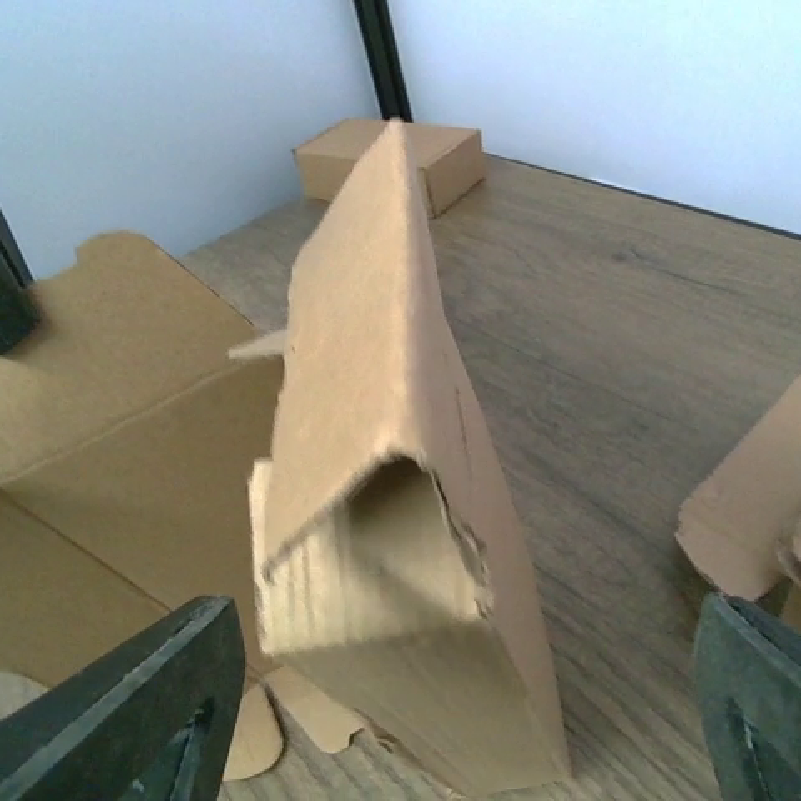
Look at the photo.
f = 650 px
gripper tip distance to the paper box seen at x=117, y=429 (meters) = 0.13
